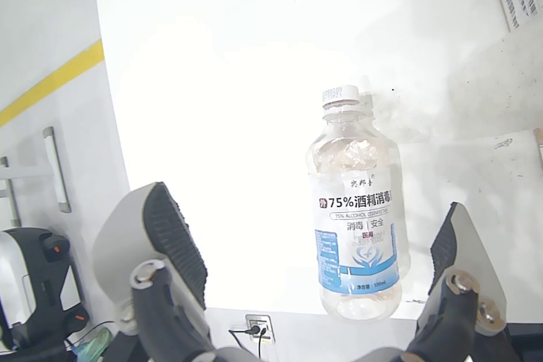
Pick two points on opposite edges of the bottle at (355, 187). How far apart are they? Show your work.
True size ≈ 17.4 cm
Endpoints: (345, 85), (369, 319)
Apparent size = √((369 − 345)² + (319 − 85)²) = 235 px
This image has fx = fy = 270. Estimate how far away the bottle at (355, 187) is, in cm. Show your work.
Depth = focal length × true size / apparent size = 270 × 17.4 / 235 = 20.0 cm
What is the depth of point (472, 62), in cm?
20.3
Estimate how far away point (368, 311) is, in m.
0.201
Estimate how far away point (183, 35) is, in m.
0.297
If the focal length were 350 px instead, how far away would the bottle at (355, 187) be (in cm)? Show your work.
Depth = focal length × true size / apparent size = 350 × 17.4 / 235 = 25.9 cm
